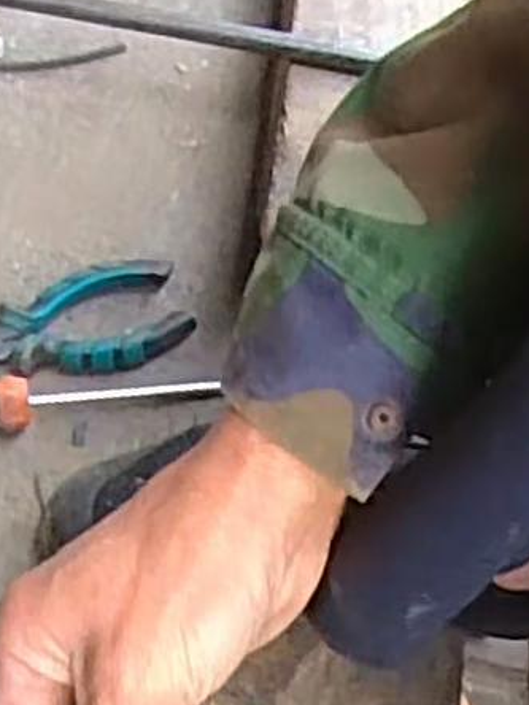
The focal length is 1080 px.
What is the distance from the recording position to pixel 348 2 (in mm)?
621

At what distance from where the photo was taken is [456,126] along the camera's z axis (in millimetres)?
308

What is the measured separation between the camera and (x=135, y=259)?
57.5 centimetres

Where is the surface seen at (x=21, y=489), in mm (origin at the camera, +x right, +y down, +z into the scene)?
(-121, 69, 528)

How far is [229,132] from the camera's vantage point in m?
0.639

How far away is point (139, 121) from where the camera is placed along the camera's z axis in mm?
635

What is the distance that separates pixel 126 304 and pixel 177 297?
2.8 centimetres

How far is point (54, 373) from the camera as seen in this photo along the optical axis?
0.548 meters

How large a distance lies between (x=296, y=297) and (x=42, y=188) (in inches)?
12.84

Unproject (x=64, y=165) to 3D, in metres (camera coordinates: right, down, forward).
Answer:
(-0.114, -0.105, 0.608)

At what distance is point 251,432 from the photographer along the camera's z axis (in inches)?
12.00

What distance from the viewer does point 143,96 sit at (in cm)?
64.7

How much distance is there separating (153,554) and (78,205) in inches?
13.49

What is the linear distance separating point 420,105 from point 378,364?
76 mm

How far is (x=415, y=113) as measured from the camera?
0.321m

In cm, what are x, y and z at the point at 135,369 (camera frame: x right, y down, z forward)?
(-6.7, 0.9, 55.9)
